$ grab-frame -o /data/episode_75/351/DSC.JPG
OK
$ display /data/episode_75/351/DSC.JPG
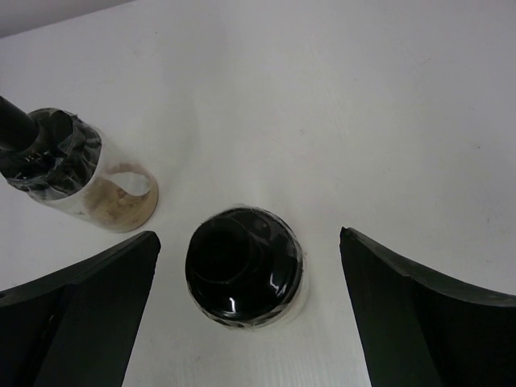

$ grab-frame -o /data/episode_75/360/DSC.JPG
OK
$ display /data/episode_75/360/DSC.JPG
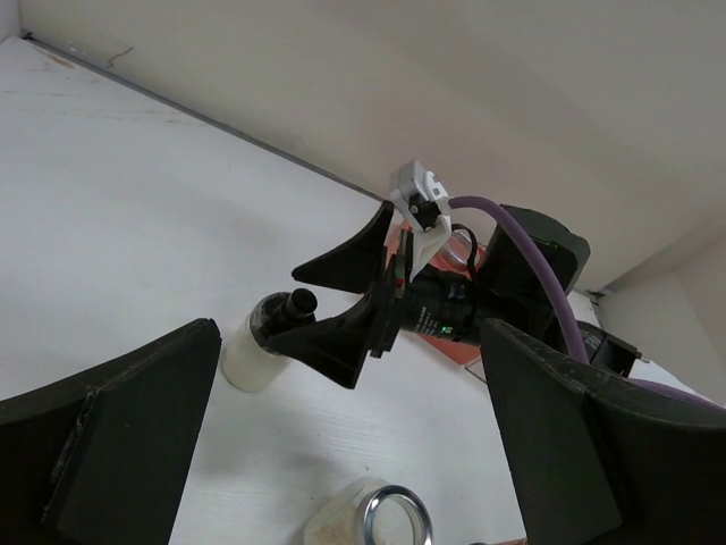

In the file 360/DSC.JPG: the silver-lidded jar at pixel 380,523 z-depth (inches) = 13.7
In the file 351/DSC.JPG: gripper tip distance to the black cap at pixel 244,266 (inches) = 1.3
